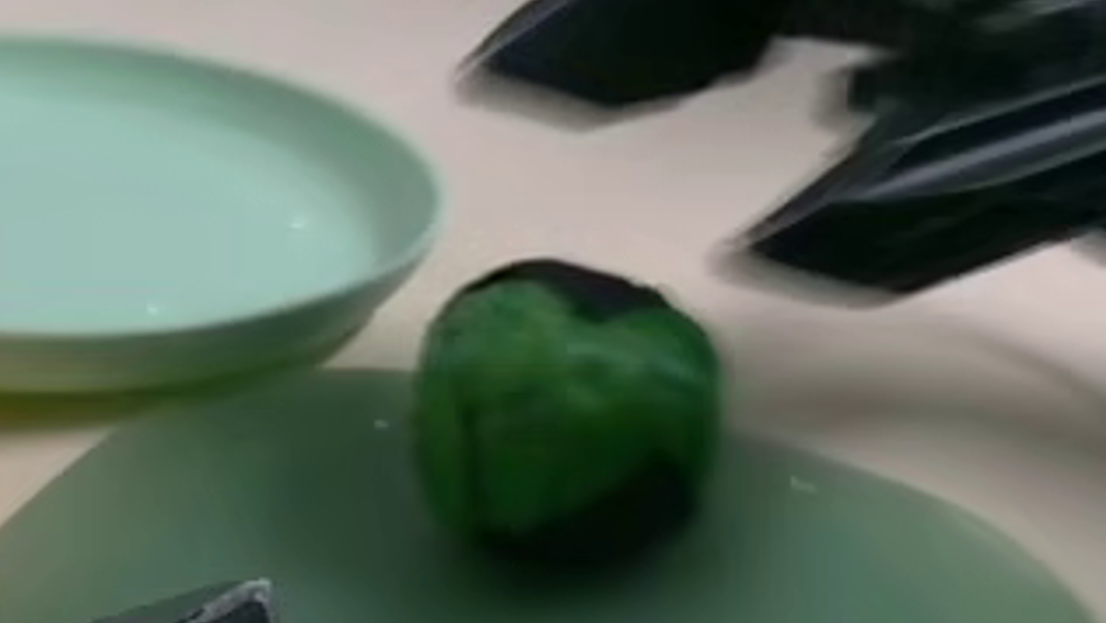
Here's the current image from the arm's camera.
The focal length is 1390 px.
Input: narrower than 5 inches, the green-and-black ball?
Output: Yes
